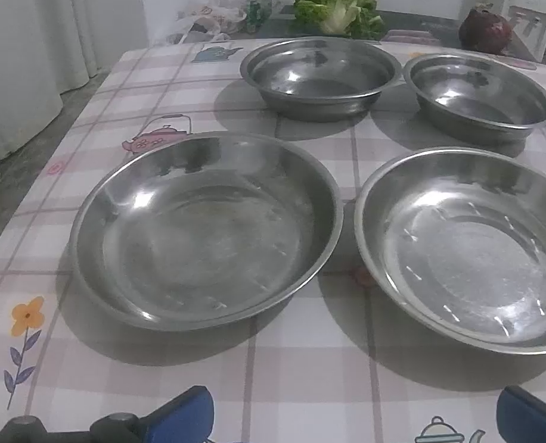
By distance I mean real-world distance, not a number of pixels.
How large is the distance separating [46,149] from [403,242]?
142.2 cm

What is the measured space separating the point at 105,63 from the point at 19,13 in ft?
1.757

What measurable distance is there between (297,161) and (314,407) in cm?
19.2

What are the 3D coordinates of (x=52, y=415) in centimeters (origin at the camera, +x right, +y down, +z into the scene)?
(-14.5, 11.3, 23.6)

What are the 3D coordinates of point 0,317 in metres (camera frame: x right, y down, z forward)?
(-0.216, 0.064, 0.295)

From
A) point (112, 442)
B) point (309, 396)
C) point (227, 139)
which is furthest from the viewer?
point (227, 139)

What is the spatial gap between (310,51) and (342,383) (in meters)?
0.378

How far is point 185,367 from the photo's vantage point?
10.21 inches

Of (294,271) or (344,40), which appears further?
(344,40)

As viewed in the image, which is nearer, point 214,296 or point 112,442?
point 112,442

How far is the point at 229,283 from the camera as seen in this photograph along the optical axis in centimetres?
30.5

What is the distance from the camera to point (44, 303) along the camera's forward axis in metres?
0.303

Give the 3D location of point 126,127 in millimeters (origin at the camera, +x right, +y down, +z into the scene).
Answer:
(-166, -107, 473)

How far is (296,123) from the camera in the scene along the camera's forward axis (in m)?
0.448

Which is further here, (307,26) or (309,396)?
(307,26)

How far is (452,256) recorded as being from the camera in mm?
307

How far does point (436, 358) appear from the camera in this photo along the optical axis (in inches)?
9.89

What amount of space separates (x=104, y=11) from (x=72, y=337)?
5.660 ft

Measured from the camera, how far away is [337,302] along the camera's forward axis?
0.288 metres

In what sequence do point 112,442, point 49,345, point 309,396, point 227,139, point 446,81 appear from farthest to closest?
point 446,81 → point 227,139 → point 49,345 → point 309,396 → point 112,442

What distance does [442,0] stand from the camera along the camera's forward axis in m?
1.912

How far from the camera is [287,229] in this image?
0.339 meters

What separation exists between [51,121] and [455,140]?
154.8 centimetres
